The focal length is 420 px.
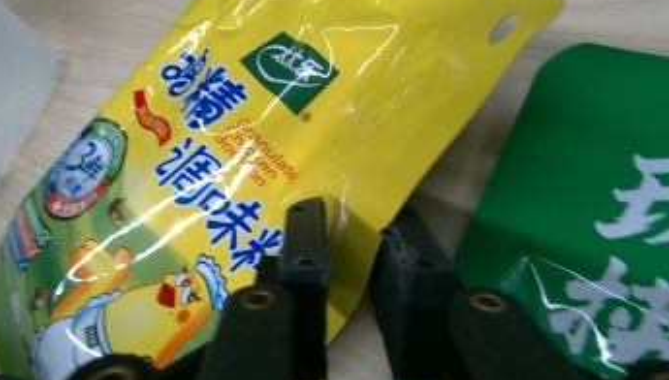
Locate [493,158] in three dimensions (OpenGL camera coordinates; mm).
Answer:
(44, 9, -121)

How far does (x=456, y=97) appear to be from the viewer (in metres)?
0.091

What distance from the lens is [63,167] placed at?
154 mm

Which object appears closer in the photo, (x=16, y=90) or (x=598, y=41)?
(x=598, y=41)

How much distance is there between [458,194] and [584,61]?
0.043 meters

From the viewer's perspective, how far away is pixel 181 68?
0.145 metres

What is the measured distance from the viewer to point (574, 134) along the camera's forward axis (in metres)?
0.102

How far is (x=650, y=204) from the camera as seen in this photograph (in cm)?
9.3

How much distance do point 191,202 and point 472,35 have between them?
0.085 m

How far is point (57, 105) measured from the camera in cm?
23.0

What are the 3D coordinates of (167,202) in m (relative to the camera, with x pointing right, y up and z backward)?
(-0.053, -0.004, -0.131)

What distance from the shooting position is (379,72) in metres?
0.112

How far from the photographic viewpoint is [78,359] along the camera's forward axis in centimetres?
10.7

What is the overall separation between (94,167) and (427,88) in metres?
0.122

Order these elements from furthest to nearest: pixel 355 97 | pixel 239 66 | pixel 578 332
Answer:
pixel 239 66
pixel 355 97
pixel 578 332

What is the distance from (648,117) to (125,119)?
154 mm

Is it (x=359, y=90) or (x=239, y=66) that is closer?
(x=359, y=90)

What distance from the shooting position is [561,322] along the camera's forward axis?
3.66 inches

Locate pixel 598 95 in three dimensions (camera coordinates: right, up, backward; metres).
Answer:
(0.060, 0.021, -0.100)

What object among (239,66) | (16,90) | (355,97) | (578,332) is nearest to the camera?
(578,332)

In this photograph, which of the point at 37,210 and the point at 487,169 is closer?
the point at 487,169

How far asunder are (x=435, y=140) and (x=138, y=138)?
4.24 inches
